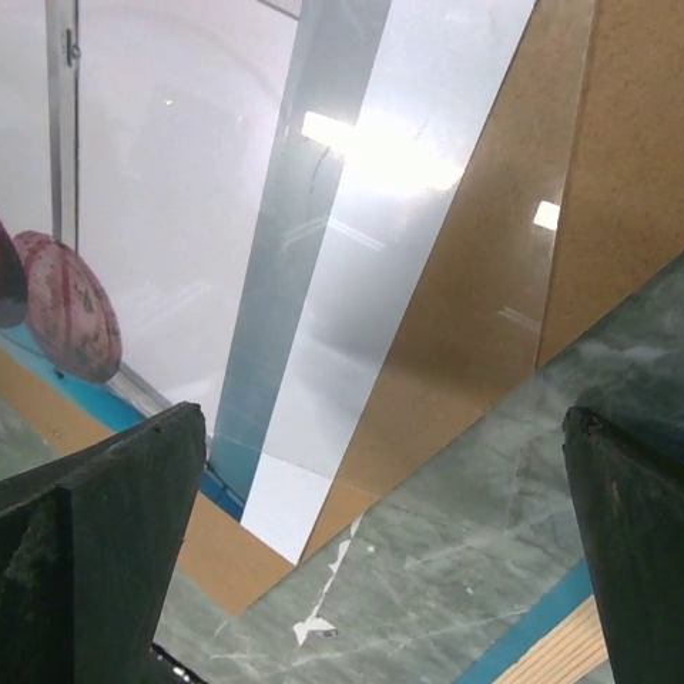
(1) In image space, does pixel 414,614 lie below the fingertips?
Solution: Yes.
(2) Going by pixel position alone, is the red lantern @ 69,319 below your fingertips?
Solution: No.
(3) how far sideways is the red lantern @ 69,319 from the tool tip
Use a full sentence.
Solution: Seen from the wrist camera, the red lantern @ 69,319 is offset from the fingertips by 4.6 inches to the left.
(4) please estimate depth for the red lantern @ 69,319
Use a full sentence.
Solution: From where the picture was taken, the red lantern @ 69,319 is about 8.7 inches away.
